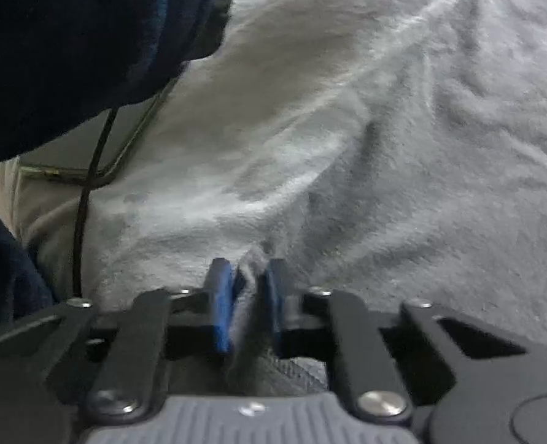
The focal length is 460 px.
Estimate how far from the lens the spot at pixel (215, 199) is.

196mm.

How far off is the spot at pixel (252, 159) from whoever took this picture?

208mm.

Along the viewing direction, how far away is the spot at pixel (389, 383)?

67mm.

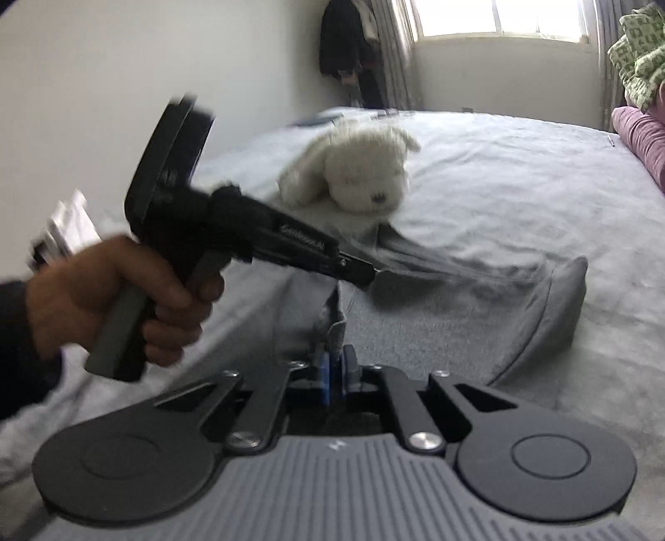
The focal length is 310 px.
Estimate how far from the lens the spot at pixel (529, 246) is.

293mm.

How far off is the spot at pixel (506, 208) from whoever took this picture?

373mm.

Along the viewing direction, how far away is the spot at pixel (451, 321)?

231mm.

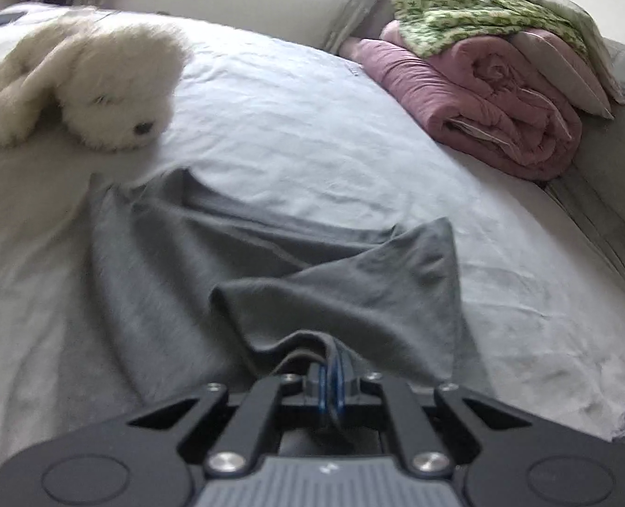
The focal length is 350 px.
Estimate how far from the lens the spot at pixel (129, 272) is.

174mm.

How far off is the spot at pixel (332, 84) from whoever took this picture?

733mm.

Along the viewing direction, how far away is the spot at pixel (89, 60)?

209mm.

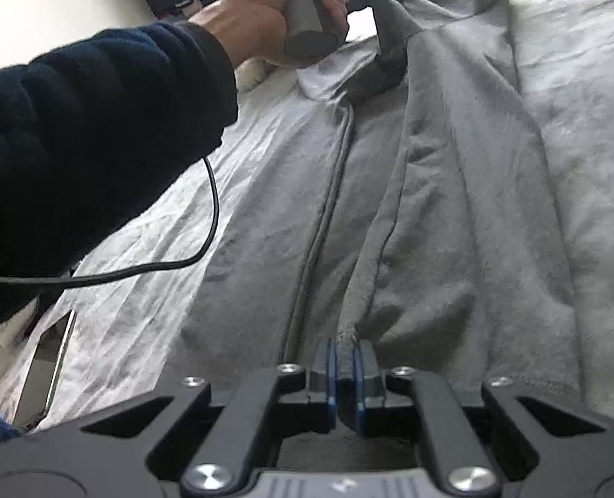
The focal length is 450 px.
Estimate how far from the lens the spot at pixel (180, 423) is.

74mm.

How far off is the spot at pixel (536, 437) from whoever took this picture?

60mm.

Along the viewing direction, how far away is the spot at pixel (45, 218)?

214mm.

